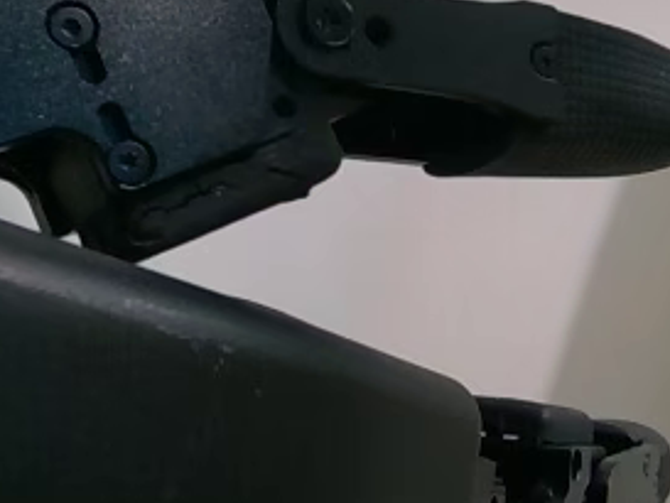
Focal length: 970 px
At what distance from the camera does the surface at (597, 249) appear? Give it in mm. about 932 millimeters
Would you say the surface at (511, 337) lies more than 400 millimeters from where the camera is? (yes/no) yes
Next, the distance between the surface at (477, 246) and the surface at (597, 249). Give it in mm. about 117 millimeters
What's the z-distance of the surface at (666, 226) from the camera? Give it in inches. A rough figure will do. about 37 inches
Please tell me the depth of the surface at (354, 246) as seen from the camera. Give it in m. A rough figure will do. about 0.68 meters
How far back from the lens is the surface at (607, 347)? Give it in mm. about 890 millimeters
